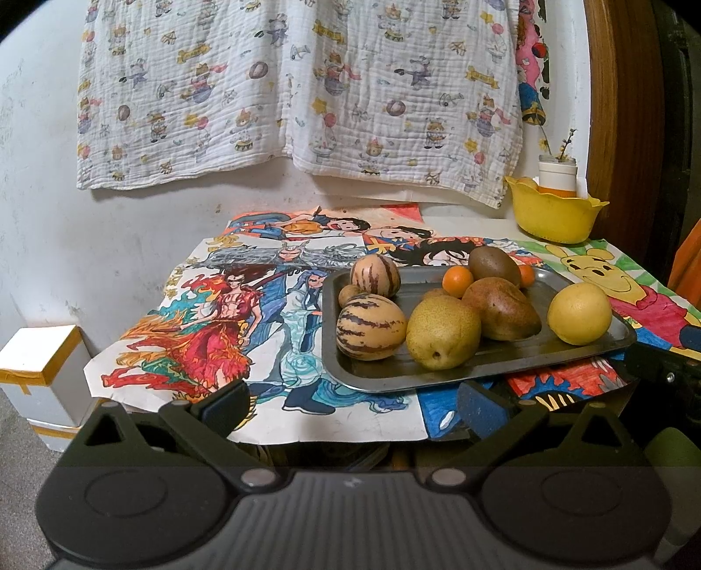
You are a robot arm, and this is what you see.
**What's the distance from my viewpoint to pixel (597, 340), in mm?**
236

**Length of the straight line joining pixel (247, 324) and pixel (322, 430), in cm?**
15.6

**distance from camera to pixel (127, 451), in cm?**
5.3

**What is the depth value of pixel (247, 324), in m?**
0.303

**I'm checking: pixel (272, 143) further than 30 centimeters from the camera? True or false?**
true

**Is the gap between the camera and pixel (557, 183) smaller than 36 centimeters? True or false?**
false

